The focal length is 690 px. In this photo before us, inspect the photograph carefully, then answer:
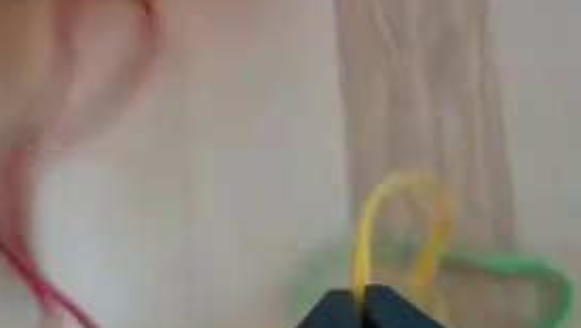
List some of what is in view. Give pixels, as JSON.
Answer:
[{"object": "green band", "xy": [505, 297]}, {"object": "yellow band", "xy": [394, 235]}]

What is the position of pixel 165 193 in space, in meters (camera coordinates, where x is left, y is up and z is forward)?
(0.035, -0.008, 0.192)

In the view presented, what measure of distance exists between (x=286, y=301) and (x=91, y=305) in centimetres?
5.3

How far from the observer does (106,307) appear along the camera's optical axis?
18.5 centimetres

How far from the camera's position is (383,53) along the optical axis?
203 millimetres

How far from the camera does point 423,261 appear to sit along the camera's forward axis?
19.0 centimetres

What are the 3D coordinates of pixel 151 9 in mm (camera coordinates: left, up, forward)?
(41, 45, 203)

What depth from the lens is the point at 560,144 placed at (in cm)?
19.8

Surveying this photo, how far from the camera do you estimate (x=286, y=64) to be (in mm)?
201

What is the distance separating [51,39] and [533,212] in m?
0.15

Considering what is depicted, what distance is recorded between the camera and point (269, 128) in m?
0.20

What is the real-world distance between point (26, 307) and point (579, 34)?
0.18 metres

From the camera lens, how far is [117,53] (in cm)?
20.0

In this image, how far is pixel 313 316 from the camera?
0.09 metres
